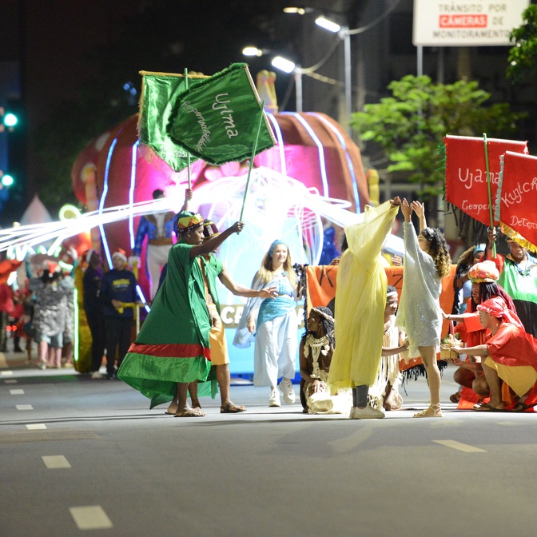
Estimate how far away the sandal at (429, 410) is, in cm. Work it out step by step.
Opposite edges: (413, 415), (442, 414)
Real size ≈ 25.0 cm
Size in pixels = √((442 − 413)² + (415 − 414)²) = 29 px
Focal length ≈ 4470 px
Distance from the camera = focal length × real size / size in pixels = 4470 × 25.0 / 29 = 3853.4 cm
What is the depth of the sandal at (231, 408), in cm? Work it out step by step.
Opposite edges: (220, 409), (246, 410)
Real size ≈ 24.0 cm
Size in pixels = √((246 − 220)² + (410 − 409)²) = 26 px
Distance from the camera = focal length × real size / size in pixels = 4470 × 24.0 / 26 = 4126.2 cm
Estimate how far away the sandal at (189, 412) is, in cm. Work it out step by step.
Opposite edges: (174, 414), (205, 414)
Real size ≈ 27.0 cm
Size in pixels = 205 − 174 = 31 px
Distance from the camera = focal length × real size / size in pixels = 4470 × 27.0 / 31 = 3893.2 cm
